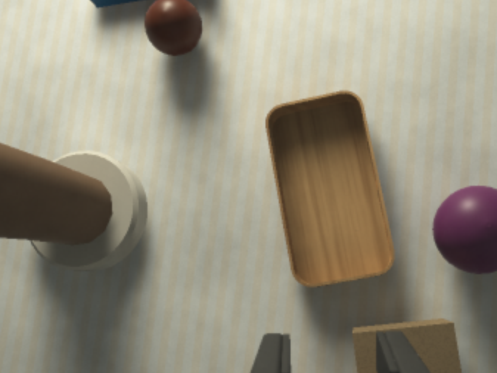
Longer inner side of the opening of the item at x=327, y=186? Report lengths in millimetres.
127mm
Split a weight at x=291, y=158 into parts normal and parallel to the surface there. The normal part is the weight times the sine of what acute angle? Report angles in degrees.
90 degrees
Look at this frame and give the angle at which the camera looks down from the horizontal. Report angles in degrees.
74 degrees
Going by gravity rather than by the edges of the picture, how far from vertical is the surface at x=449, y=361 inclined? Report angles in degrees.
90 degrees
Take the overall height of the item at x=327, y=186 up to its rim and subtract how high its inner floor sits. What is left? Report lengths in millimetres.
19mm
